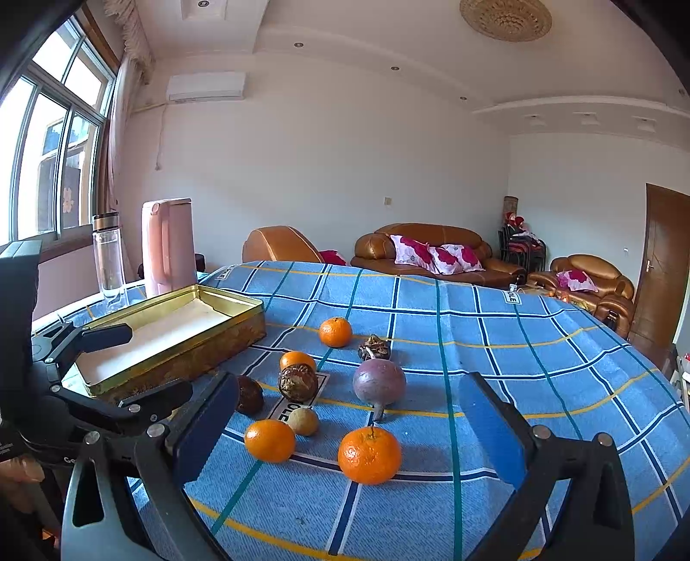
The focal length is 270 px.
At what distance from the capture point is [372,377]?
23.7 cm

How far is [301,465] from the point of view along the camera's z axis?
177mm

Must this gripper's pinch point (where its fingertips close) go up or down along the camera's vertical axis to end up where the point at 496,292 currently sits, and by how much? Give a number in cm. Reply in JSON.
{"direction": "up", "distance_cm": 4.6}

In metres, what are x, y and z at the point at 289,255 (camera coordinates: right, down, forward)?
(-0.323, -0.230, 1.425)

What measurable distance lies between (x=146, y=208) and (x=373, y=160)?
9.086 ft

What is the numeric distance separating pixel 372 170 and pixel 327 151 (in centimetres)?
57.6

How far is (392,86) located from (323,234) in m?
2.113

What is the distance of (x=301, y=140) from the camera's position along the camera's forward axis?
234.6cm

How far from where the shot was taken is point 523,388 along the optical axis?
264mm

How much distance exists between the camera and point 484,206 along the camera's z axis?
360.4 cm

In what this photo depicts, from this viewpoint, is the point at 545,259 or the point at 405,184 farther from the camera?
the point at 545,259

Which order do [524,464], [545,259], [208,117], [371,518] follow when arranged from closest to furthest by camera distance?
[524,464] < [371,518] < [208,117] < [545,259]

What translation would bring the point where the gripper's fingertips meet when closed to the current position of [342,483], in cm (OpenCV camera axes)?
(-0.5, 10.3, 3.4)

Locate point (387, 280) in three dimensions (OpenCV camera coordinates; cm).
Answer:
(7.4, -3.1, 49.9)

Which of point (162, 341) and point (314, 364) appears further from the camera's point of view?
point (162, 341)

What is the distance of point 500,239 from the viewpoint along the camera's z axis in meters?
3.603

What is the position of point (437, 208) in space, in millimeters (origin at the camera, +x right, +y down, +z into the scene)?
(1180, -1175, 3250)

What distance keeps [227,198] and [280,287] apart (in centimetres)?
222.2

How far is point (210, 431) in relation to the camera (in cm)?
7.4

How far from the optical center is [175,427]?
6.2 cm

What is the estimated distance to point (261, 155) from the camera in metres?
2.244

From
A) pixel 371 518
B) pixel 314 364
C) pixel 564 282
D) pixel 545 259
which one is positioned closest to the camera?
pixel 371 518

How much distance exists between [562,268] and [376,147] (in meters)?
2.912

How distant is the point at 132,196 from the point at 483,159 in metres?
4.634

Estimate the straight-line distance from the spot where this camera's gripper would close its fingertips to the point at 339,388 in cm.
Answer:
16.6

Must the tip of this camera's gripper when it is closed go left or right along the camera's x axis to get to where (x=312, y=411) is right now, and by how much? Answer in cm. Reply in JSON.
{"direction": "left", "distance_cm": 3.2}

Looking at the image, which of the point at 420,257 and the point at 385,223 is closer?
the point at 420,257
